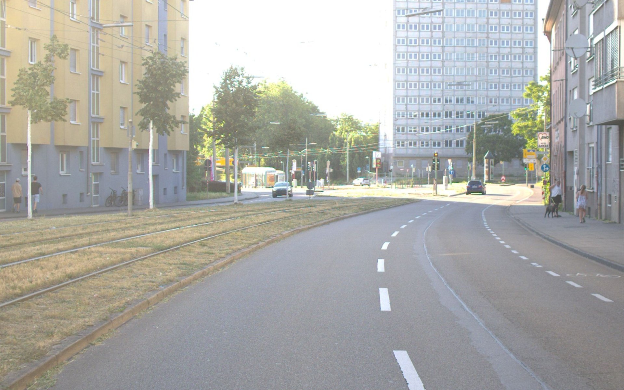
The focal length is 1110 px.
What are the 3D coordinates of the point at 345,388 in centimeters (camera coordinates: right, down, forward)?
(26, 143, 812)

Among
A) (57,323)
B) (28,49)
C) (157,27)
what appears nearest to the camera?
(57,323)

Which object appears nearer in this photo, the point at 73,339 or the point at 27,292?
the point at 73,339

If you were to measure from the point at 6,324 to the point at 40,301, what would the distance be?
5.28 ft

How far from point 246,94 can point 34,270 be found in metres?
50.4

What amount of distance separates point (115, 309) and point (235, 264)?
797 centimetres

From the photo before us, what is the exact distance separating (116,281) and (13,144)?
138ft

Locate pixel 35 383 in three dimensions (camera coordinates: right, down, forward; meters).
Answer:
(-1.95, 1.36, 7.89)

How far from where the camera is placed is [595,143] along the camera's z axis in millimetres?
47842

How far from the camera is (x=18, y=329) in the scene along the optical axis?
398 inches

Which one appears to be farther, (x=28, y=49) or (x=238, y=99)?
(x=238, y=99)

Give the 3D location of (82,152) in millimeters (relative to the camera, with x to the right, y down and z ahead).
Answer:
(-12705, -2159, 62163)

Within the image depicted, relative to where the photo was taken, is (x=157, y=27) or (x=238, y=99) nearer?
(x=238, y=99)

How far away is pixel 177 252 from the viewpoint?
1949 centimetres

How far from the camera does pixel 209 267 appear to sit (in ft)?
57.2

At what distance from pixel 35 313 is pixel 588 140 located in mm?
42962

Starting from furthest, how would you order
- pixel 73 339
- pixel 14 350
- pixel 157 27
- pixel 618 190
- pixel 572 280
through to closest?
pixel 157 27, pixel 618 190, pixel 572 280, pixel 73 339, pixel 14 350

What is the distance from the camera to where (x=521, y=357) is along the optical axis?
31.4 feet

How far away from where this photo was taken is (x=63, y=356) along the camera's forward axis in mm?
8776

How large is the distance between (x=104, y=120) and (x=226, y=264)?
48.8 m

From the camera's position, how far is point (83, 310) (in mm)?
11423

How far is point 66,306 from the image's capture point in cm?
1170

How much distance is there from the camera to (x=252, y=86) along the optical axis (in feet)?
215
